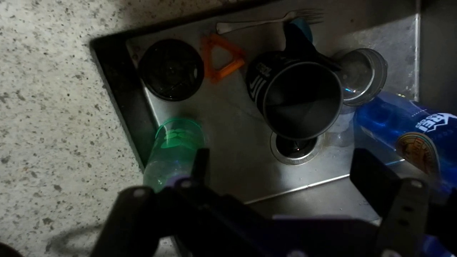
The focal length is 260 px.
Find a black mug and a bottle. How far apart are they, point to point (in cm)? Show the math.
Black mug: pixel (292, 82), depth ≈ 39.3 cm
Bottle: pixel (416, 129), depth ≈ 38.5 cm
Offset across the image ≈ 19.3 cm
Depth offset = 39.3 - 38.5 = 0.8 cm
Straight-line distance = sqrt(offset across the image^2 + depth offset^2) = sqrt(19.3^2 + 0.8^2) = 19.3 cm
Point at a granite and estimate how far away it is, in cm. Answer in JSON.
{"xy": [69, 165], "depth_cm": 34.0}
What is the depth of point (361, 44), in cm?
49.2
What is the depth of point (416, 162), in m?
0.389
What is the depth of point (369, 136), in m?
0.525
